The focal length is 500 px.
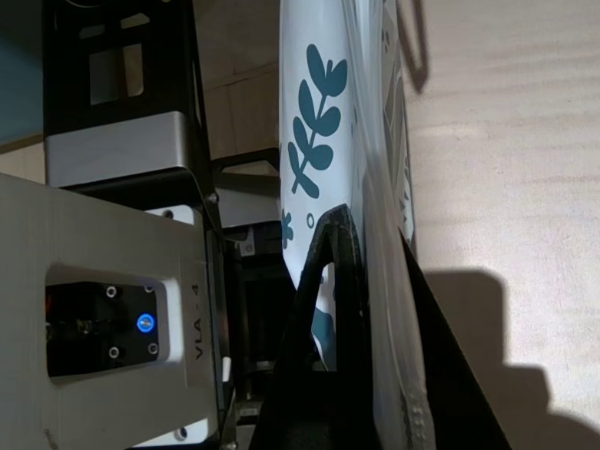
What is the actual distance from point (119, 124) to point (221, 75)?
88.3 centimetres

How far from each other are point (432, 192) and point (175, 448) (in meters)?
0.306

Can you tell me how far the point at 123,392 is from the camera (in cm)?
29.6

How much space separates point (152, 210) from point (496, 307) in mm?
308

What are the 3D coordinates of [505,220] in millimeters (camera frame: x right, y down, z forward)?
(106, -2, 251)

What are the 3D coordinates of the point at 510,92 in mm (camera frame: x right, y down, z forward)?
(112, -71, 260)

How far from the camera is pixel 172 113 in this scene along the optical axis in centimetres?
45.2

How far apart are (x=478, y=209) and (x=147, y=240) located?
22.5 centimetres

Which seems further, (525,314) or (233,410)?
(233,410)

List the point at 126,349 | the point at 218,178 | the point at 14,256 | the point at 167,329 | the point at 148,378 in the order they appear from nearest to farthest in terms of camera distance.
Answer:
the point at 14,256
the point at 148,378
the point at 167,329
the point at 126,349
the point at 218,178

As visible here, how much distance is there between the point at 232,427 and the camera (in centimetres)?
44.6

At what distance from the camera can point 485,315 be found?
246 mm

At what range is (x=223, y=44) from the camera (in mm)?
1315

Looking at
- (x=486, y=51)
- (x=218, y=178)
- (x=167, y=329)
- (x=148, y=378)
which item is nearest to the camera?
(x=486, y=51)

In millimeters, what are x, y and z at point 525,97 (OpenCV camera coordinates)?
(119, -68, 258)

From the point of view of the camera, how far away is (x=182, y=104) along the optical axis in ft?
1.507

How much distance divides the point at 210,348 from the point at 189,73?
25.5cm

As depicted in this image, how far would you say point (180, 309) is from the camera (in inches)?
15.23

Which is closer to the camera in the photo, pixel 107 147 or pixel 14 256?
pixel 14 256

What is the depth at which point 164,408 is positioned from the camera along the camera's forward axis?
339 millimetres

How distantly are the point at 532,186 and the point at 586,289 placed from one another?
5.7 cm

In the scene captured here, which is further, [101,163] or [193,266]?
[101,163]

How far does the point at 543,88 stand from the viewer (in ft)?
0.838
